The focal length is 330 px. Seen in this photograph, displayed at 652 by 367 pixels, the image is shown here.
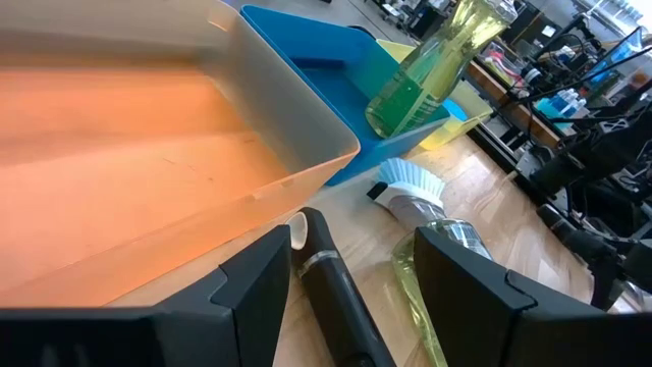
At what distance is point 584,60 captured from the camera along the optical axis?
1983 millimetres

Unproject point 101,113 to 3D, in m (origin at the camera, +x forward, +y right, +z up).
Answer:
(0.229, -0.159, 0.051)

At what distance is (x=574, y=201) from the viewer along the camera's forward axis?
0.652 m

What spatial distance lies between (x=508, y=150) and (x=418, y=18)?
19.047ft

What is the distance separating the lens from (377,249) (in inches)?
11.68

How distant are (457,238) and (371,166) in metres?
0.145

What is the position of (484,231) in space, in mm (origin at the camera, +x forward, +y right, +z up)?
(434, 206, -60)

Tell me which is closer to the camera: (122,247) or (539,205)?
(122,247)

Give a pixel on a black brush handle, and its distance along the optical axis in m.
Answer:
(341, 297), 0.199 m

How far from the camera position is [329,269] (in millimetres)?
210

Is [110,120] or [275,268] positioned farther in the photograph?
[110,120]

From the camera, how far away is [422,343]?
0.826ft

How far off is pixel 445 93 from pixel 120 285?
0.391 m

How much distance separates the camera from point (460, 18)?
358 mm

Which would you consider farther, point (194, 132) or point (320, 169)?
point (194, 132)

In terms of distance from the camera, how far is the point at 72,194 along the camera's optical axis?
18.2 cm

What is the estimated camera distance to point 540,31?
4303 millimetres

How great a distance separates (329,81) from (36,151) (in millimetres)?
365
